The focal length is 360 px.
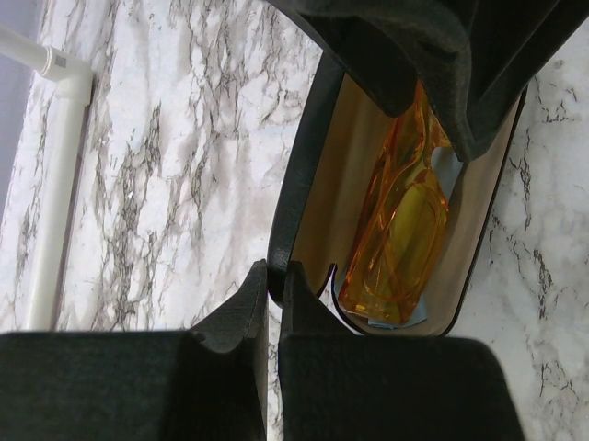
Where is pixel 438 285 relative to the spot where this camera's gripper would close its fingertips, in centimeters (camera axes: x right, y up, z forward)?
(7.1, -0.9, 1.5)

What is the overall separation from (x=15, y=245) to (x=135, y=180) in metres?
0.275

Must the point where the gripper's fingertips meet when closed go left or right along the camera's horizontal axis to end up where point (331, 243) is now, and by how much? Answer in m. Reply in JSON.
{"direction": "right", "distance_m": 0.021}

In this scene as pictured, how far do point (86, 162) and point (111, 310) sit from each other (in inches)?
6.85

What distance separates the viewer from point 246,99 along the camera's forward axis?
275mm

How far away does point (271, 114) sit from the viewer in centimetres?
25.9

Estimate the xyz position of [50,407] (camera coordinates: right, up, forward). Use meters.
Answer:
(-0.020, -0.015, 0.029)

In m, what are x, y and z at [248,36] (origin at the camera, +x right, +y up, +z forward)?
(-0.038, 0.149, 0.282)

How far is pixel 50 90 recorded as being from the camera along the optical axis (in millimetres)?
482

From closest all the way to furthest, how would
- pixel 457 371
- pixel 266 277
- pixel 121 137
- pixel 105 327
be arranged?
pixel 457 371 < pixel 266 277 < pixel 105 327 < pixel 121 137

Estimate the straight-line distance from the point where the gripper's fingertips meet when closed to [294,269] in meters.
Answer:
0.020

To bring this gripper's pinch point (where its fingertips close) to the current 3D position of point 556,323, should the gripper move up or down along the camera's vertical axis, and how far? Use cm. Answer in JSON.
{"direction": "down", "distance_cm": 2.4}

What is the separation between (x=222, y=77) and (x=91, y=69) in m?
0.231

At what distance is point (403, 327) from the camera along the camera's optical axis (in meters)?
0.163

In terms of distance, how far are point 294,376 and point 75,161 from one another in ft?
1.492

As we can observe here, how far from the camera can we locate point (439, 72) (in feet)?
0.267

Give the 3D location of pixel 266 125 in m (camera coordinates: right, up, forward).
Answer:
(-0.023, 0.072, 0.261)

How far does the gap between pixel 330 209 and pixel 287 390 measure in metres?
0.114

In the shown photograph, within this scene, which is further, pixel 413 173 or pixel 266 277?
pixel 413 173

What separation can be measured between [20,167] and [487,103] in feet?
1.973

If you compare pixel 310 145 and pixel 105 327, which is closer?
pixel 310 145

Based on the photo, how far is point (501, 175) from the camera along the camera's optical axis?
16.8 cm

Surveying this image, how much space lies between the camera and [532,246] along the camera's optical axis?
0.536 ft

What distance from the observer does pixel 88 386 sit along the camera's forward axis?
0.098 feet

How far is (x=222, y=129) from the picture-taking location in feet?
0.937

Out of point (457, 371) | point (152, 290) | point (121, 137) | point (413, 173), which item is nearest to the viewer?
point (457, 371)
